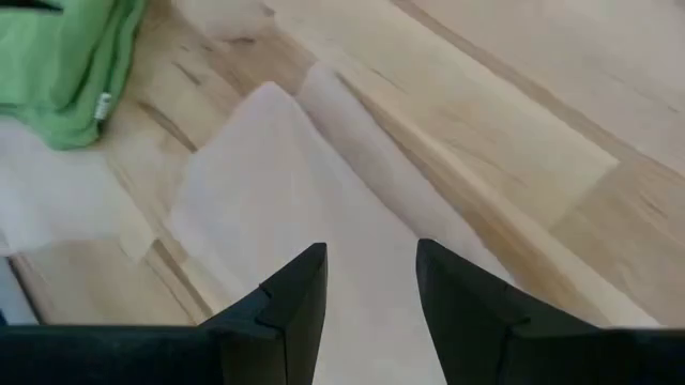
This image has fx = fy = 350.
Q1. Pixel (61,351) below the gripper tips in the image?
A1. Yes.

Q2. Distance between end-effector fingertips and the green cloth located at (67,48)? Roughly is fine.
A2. The green cloth lies roughly 288 mm from the fingertips.

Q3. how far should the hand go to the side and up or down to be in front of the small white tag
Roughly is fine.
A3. The lateral and vertical move bringing the gripper in line with the small white tag is 199 mm left and 33 mm up.

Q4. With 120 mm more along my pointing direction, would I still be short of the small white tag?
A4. yes

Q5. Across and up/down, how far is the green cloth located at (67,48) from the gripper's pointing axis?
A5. In gripper coordinates, pointing the fingers straight at the green cloth located at (67,48) calls for a shift of 215 mm left and 72 mm up.

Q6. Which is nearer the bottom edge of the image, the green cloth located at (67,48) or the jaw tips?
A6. The jaw tips are nearer the bottom of the image than the green cloth located at (67,48).

